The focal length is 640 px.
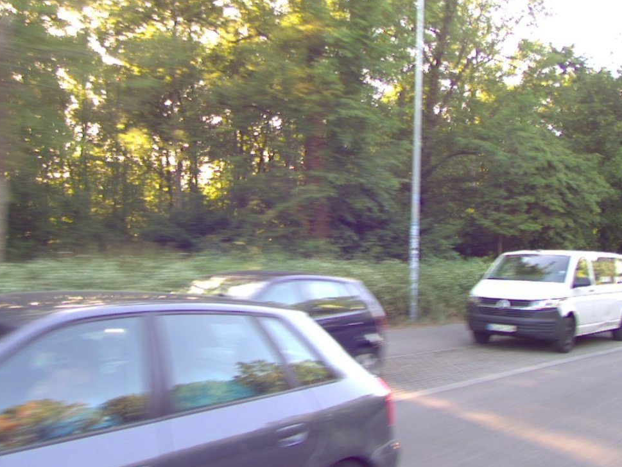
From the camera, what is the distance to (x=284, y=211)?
1904 cm

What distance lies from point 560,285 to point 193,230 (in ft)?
32.1

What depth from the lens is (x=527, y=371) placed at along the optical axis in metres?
10.0

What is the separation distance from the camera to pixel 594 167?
82.7 feet

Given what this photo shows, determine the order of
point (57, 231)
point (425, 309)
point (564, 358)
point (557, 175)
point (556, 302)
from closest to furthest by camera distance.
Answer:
point (564, 358) → point (556, 302) → point (425, 309) → point (57, 231) → point (557, 175)

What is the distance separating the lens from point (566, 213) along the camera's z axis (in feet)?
80.0

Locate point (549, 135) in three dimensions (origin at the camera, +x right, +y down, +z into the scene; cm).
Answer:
(879, -347, 2547)

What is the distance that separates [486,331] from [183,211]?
9003mm

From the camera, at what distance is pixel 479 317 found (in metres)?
13.3

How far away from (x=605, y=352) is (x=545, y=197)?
11958 millimetres

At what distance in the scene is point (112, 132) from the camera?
2391 cm

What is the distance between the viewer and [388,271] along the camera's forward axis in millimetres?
16091

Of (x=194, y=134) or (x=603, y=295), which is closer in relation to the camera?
(x=603, y=295)

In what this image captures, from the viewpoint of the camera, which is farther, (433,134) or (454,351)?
(433,134)

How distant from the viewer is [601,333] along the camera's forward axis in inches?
629

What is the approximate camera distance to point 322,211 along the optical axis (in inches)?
741

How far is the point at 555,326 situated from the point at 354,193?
7405mm

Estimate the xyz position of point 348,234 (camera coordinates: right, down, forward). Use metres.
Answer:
(1.06, 0.06, 19.42)

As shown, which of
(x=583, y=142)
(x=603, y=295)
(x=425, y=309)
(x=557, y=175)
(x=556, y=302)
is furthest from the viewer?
(x=583, y=142)

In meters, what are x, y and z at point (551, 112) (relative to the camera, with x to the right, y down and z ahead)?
(9.38, -4.56, 26.97)

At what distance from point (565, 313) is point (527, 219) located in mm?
11028

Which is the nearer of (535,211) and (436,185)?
(535,211)

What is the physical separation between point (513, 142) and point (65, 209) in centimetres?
1636
